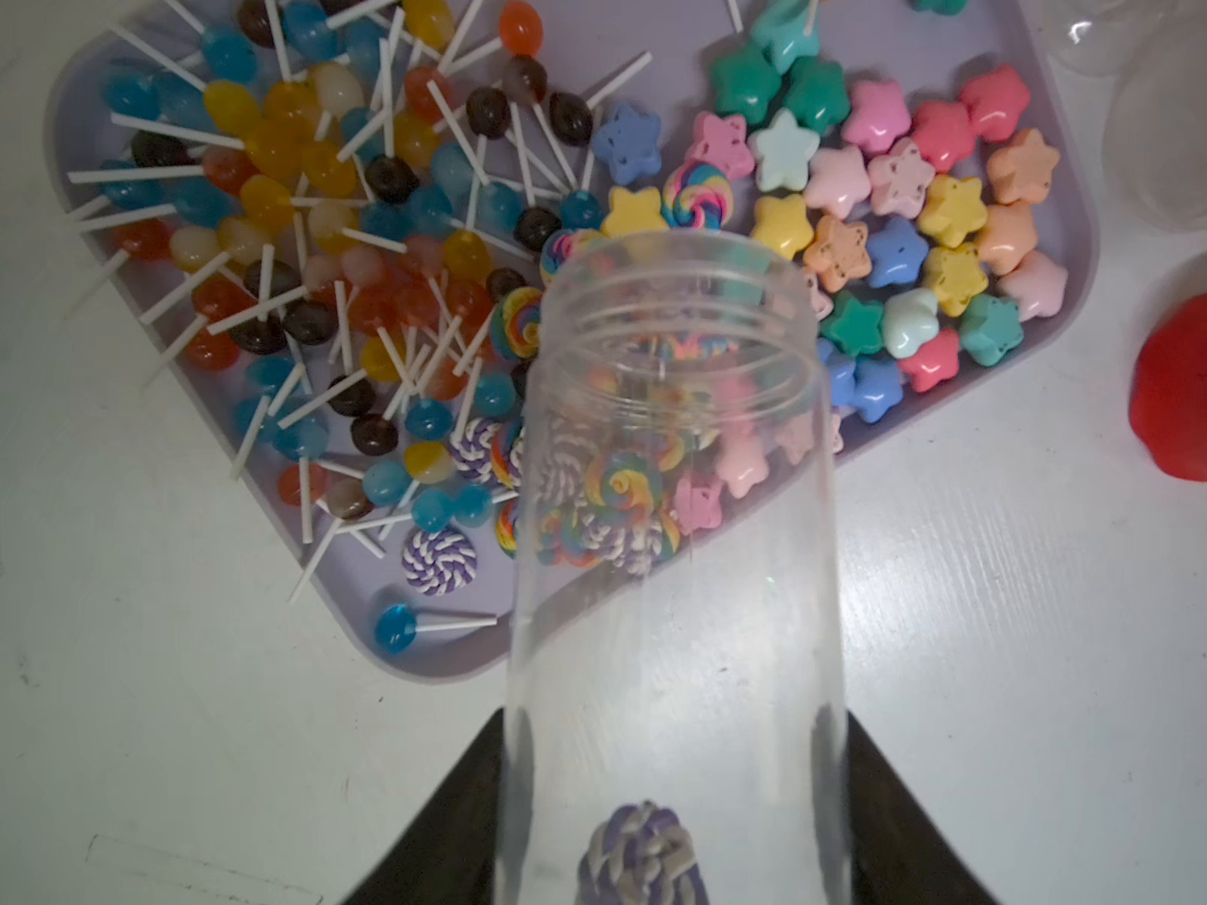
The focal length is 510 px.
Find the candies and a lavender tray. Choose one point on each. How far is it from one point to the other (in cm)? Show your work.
Candies: pixel (892, 210), depth ≈ 18.0 cm
Lavender tray: pixel (435, 665), depth ≈ 19.7 cm
Gap in the image plane ≈ 23.2 cm
Depth gap = 19.7 - 18.0 = 1.7 cm
Total distance = √(gap in the image plane² + depth gap²) = √(23.2² + 1.7²) = 23.3 cm
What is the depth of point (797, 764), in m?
0.063
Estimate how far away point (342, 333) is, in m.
0.170
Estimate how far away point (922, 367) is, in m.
0.186
